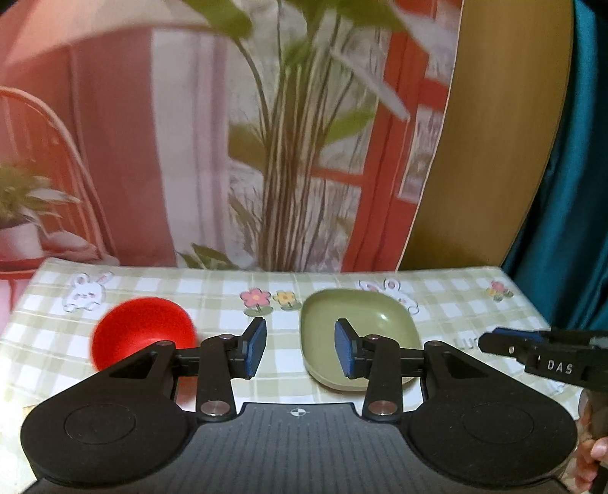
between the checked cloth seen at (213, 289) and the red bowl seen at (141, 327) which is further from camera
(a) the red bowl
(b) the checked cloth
b

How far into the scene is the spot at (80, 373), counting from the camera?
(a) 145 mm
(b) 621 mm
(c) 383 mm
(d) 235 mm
d

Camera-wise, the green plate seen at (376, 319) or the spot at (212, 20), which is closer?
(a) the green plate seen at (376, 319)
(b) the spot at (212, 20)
b

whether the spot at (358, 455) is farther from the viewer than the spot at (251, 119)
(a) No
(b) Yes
a

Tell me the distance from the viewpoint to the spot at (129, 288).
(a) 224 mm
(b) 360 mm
b

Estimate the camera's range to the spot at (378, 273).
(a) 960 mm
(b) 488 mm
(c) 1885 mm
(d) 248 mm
b

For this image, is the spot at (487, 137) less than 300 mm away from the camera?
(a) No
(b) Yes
a

